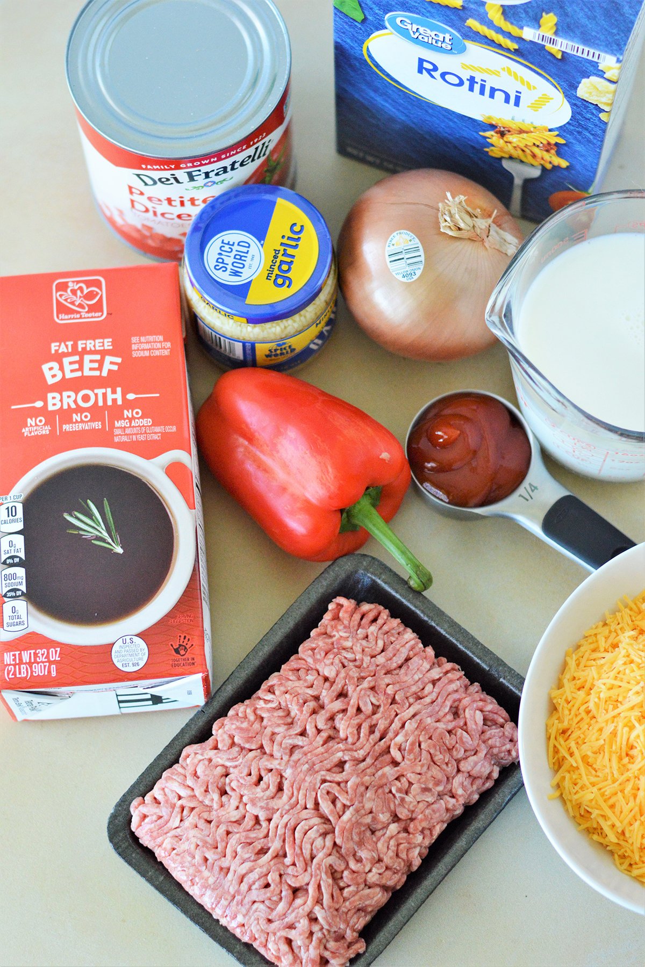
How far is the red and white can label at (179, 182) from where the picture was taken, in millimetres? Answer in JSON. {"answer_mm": 715}
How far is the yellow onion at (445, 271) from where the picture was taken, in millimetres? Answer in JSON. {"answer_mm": 723}
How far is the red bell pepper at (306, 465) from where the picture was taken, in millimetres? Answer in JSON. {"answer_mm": 717}
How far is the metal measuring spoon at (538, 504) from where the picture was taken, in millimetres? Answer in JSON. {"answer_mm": 741}
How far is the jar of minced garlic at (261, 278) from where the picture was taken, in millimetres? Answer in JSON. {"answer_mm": 719}
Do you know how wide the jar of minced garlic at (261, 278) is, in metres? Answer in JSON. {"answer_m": 0.071}
